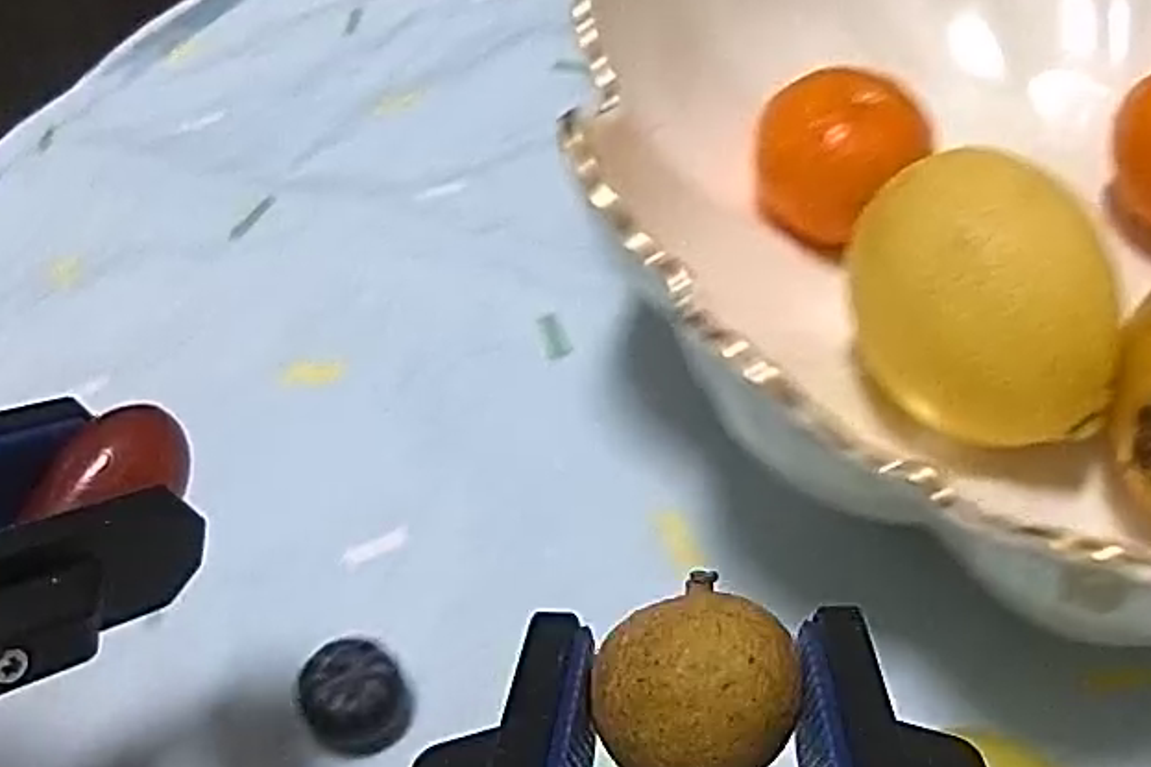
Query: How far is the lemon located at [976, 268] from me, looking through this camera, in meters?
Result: roughly 0.206 m
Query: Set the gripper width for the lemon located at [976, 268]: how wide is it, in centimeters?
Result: roughly 5.2 cm
